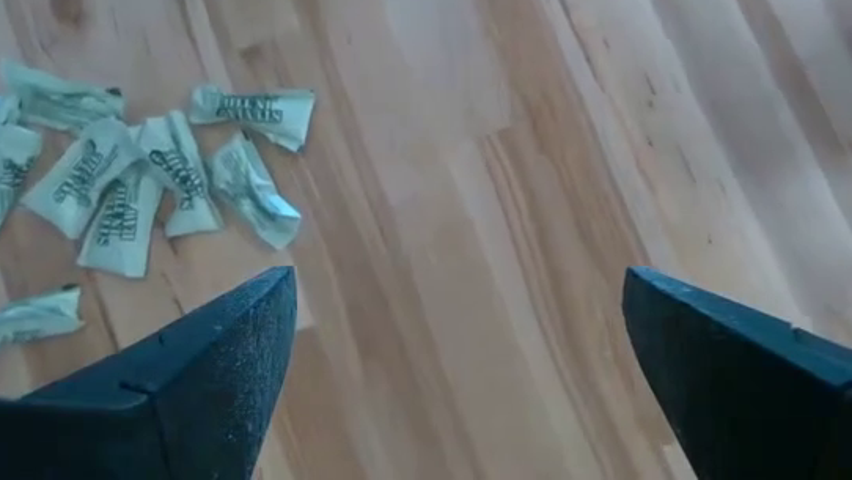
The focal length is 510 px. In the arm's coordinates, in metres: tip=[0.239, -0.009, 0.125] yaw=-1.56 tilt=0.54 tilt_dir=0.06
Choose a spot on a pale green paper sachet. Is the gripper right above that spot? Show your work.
Pale green paper sachet: pixel (241, 178)
Where the gripper would land: (449, 287)
Error right in the image ≈ -0.100 m
Error up in the image ≈ 0.051 m
Image right, in the arm's axes = (cos(yaw), sin(yaw)) = (cos(-1.56), sin(-1.56)) = (0.011, -1.000)
Image up, in the arm's axes = (-sin(yaw), cos(yaw)) = (1.000, 0.011)
Move = error right × image right + error up × image up = -0.100 × (0.011, -1.000) + 0.051 × (1.000, 0.011) = (0.050, 0.101) m
Target = tip + move = (0.239, -0.009) + (0.050, 0.101) = (0.289, 0.092) m
Distance to move = √(0.050² + 0.101²) = 0.113 m
Lined up (within 0.02 m)? 0.113 ≥ 0.02, so no
